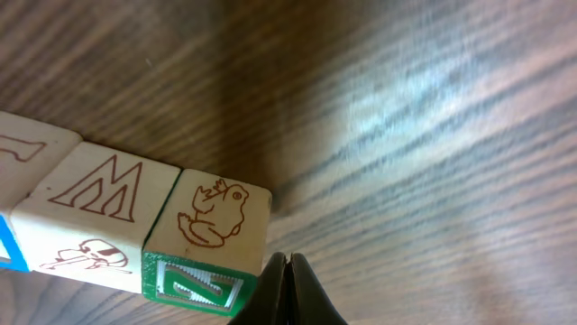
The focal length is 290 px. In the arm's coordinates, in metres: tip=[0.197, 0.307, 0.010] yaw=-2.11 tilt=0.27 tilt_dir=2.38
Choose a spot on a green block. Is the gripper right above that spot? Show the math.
Green block: pixel (187, 283)
Where the gripper would land: (289, 222)
Offset right in the image ≈ -0.027 m
Offset up in the image ≈ 0.008 m (as if seen from straight overhead; perspective puts the point's pixel below the landing spot)
Image right, in the arm's axes = (cos(yaw), sin(yaw)) = (cos(-2.11), sin(-2.11)) = (-0.513, -0.858)
Image up, in the arm's axes = (-sin(yaw), cos(yaw)) = (0.858, -0.513)
Move = offset right × image right + offset up × image up = -0.027 × (-0.513, -0.858) + 0.008 × (0.858, -0.513) = (0.021, 0.019) m
Goal = tip + move = (0.197, 0.307) + (0.021, 0.019) = (0.218, 0.326) m
Distance to move = √(0.021² + 0.019²) = 0.028 m
Lined up (within 0.02 m)? 0.028 ≥ 0.02, so no
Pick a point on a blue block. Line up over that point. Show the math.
Blue block: pixel (16, 264)
Where the gripper would land: (289, 222)
Offset right in the image ≈ -0.078 m
Offset up in the image ≈ 0.011 m (as if seen from straight overhead; perspective puts the point's pixel below the landing spot)
Image right, in the arm's axes = (cos(yaw), sin(yaw)) = (cos(-2.11), sin(-2.11)) = (-0.513, -0.858)
Image up, in the arm's axes = (-sin(yaw), cos(yaw)) = (0.858, -0.513)
Move = offset right × image right + offset up × image up = -0.078 × (-0.513, -0.858) + 0.011 × (0.858, -0.513) = (0.049, 0.061) m
Goal = tip + move = (0.197, 0.307) + (0.049, 0.061) = (0.246, 0.368) m
Distance to move = √(0.049² + 0.061²) = 0.078 m
Lined up before the move (within 0.02 m)? 0.078 ≥ 0.02, so no
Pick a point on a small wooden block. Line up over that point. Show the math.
Small wooden block: pixel (85, 218)
Where the gripper would land: (289, 222)
Offset right in the image ≈ -0.051 m
Offset up in the image ≈ 0.029 m
Image right, in the arm's axes = (cos(yaw), sin(yaw)) = (cos(-2.11), sin(-2.11)) = (-0.513, -0.858)
Image up, in the arm's axes = (-sin(yaw), cos(yaw)) = (0.858, -0.513)
Move = offset right × image right + offset up × image up = -0.051 × (-0.513, -0.858) + 0.029 × (0.858, -0.513) = (0.051, 0.029) m
Goal = tip + move = (0.197, 0.307) + (0.051, 0.029) = (0.248, 0.336) m
Distance to move = √(0.051² + 0.029²) = 0.059 m
Lined up before the move (within 0.02 m)? 0.059 ≥ 0.02, so no
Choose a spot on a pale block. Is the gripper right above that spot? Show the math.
Pale block: pixel (37, 143)
Where the gripper would land: (289, 222)
Offset right in the image ≈ -0.072 m
Offset up in the image ≈ 0.039 m
Image right, in the arm's axes = (cos(yaw), sin(yaw)) = (cos(-2.11), sin(-2.11)) = (-0.513, -0.858)
Image up, in the arm's axes = (-sin(yaw), cos(yaw)) = (0.858, -0.513)
Move = offset right × image right + offset up × image up = -0.072 × (-0.513, -0.858) + 0.039 × (0.858, -0.513) = (0.070, 0.042) m
Goal = tip + move = (0.197, 0.307) + (0.070, 0.042) = (0.267, 0.349) m
Distance to move = √(0.070² + 0.042²) = 0.082 m
Lined up (within 0.02 m)? 0.082 ≥ 0.02, so no
